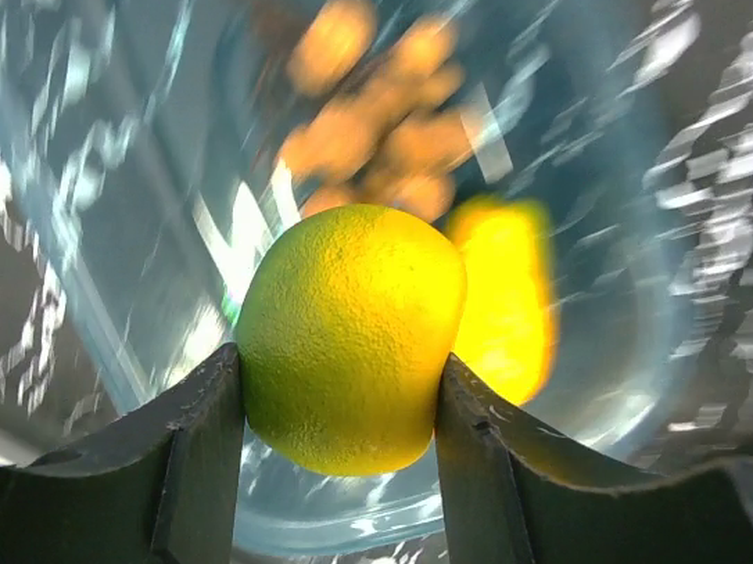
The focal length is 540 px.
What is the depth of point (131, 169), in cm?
30.1
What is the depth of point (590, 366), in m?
0.31
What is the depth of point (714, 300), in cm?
29.6
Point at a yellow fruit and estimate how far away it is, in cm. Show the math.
Pixel: (354, 306)
Edge pixels: (312, 471), (376, 205)
Apparent size = √((376 - 312)² + (471 - 205)²) = 274 px
Actual size ≈ 6.7 cm
Distance = focal length · actual size / apparent size = 540 · 6.7 / 274 = 13.2 cm
